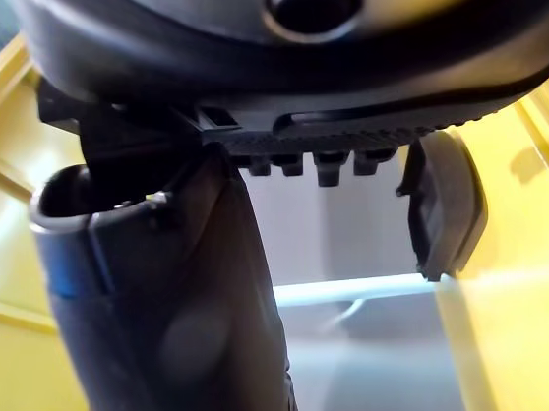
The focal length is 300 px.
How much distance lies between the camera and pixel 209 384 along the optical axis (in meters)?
0.07

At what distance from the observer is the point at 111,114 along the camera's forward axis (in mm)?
65

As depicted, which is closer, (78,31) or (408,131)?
(78,31)

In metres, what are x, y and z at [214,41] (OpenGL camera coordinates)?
(-0.010, 0.029, -0.052)

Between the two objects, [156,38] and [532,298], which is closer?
[156,38]

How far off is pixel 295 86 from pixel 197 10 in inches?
0.82

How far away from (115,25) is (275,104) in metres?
0.03

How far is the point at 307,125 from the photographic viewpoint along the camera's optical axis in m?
0.07

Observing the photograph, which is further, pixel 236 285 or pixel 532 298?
pixel 532 298

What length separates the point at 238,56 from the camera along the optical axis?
0.176 ft

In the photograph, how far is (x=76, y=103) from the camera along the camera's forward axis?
0.07 metres

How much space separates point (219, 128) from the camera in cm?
7.2

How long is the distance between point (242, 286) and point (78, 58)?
57 mm

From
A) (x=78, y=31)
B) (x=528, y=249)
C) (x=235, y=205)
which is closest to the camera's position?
(x=78, y=31)

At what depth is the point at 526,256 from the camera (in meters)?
0.20

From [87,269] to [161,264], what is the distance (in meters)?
0.01

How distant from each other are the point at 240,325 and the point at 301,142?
0.162 ft

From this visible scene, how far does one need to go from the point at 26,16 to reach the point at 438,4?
71 millimetres

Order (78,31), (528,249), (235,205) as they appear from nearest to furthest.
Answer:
(78,31)
(235,205)
(528,249)

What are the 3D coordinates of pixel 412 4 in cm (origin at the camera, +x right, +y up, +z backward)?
(2.3, 3.3, -4.8)

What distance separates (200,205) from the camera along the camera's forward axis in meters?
0.06

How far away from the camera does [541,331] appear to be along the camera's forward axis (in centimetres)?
19.8

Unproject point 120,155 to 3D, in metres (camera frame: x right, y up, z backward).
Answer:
(-0.033, 0.011, -0.065)
